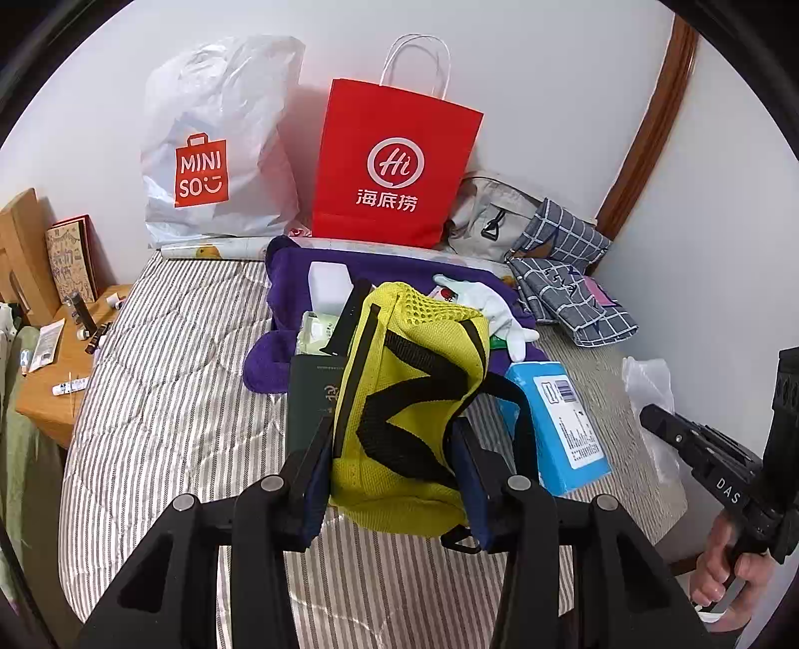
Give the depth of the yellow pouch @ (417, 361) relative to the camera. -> 9.6 centimeters.
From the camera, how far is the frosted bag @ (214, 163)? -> 29.5 centimeters.
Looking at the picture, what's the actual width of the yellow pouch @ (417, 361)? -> 3.9 centimeters.
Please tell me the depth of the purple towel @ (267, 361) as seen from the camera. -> 27.5 centimeters.
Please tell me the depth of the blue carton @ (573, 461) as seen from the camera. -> 25.7 centimeters.
